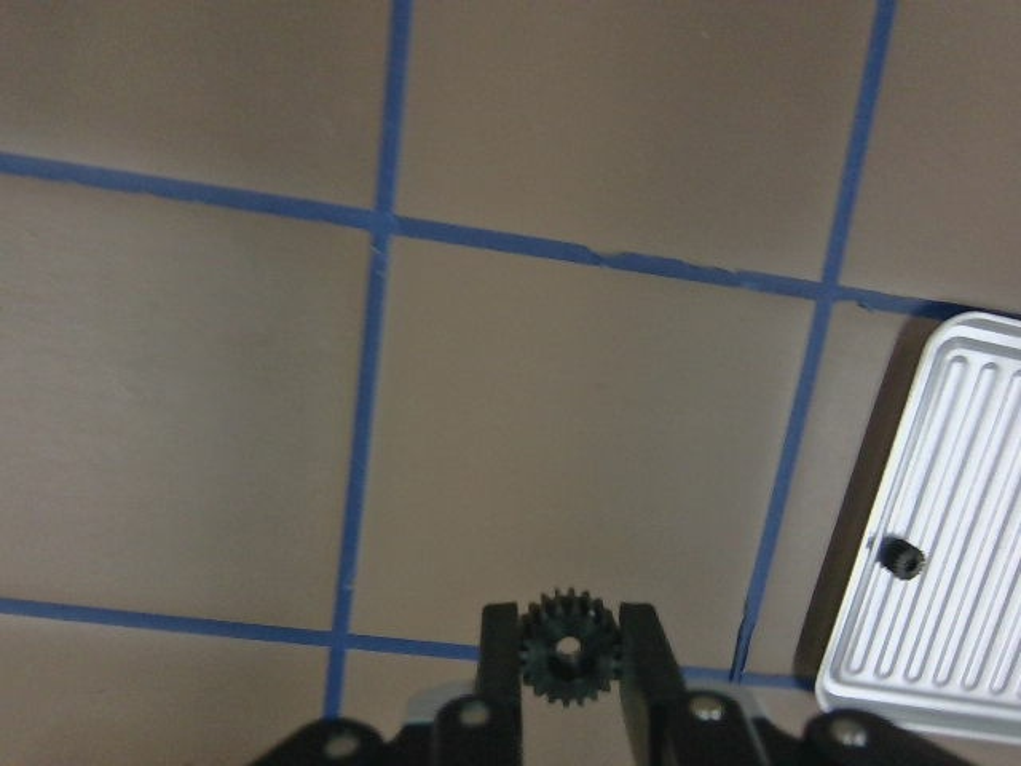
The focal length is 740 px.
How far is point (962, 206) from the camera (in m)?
0.39
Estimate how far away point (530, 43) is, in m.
0.36
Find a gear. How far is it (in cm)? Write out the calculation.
Location: (568, 631)
Edges: (571, 589), (571, 701)
Size in pixels = 701 - 589 = 112 px
Real size ≈ 2.2 cm
Distance from the camera = focal length · real size / size in pixels = 740 · 2.2 / 112 = 14.5 cm
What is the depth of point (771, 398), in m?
0.41
